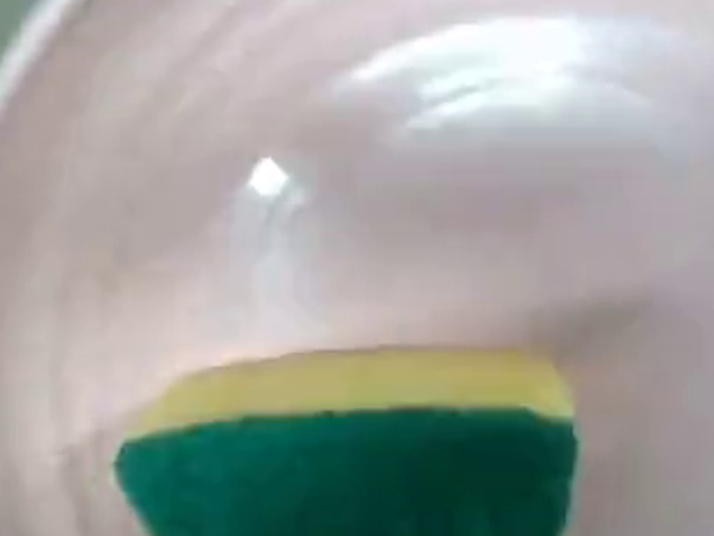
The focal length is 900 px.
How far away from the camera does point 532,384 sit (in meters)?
0.131

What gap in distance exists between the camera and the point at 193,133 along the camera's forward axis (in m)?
0.147

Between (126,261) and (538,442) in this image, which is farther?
(126,261)

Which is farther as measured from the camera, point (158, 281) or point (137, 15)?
point (158, 281)

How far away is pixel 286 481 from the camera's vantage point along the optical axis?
125mm

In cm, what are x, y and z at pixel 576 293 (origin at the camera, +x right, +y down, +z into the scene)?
(3.7, 0.4, 14.9)

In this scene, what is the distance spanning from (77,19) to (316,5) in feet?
0.114

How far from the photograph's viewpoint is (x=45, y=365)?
0.151m

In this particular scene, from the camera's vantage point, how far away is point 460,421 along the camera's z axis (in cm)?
12.2

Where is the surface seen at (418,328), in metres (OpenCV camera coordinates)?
(0.011, 0.010, 0.153)

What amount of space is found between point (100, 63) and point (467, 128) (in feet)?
0.184

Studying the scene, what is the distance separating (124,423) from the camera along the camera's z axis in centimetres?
15.8

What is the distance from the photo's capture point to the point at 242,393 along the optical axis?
5.42 inches

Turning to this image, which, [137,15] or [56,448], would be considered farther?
[56,448]

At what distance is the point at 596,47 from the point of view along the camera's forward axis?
0.142 metres

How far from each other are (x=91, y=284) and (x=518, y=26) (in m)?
0.080

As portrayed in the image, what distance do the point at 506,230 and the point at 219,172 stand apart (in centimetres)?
4.8

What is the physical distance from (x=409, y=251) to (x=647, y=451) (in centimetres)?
5.5

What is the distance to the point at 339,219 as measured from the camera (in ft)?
0.495

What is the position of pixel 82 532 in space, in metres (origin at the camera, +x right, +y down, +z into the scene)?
(-0.048, 0.046, 0.157)
